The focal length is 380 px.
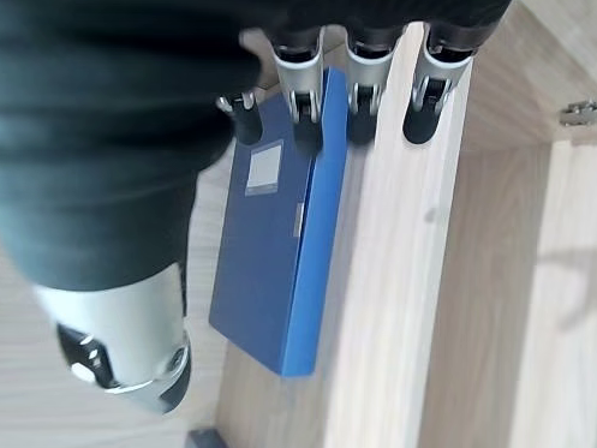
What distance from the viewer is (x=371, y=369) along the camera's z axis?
1.160 feet

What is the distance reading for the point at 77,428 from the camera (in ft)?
1.591

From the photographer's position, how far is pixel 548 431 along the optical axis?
1.843 ft

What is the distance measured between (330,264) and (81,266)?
1.170 ft

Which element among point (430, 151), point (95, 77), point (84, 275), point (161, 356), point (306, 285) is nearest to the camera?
point (95, 77)

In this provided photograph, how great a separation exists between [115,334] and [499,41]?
0.402 m

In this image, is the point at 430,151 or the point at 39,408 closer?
the point at 430,151

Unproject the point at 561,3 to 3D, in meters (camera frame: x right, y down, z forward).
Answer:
(0.212, -0.178, 0.313)

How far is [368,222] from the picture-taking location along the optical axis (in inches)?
15.06

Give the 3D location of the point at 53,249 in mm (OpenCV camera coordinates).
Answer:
(-41, 4, 63)

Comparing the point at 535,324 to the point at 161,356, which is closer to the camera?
the point at 161,356

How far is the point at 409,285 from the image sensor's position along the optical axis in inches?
13.08

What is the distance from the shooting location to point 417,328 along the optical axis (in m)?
0.319

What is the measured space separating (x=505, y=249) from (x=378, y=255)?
0.386 m

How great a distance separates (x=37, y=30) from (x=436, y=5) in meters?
0.066

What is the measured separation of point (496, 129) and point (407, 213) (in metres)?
0.291

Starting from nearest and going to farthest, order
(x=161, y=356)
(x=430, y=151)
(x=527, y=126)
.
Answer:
(x=161, y=356)
(x=430, y=151)
(x=527, y=126)

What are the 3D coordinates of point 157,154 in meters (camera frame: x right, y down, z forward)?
(-0.021, -0.010, 0.056)

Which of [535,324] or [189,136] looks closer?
[189,136]

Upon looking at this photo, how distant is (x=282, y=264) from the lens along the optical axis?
1.349 ft

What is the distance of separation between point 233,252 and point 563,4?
0.424 meters

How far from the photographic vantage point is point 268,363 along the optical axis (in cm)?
40.2

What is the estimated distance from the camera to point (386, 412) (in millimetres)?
334
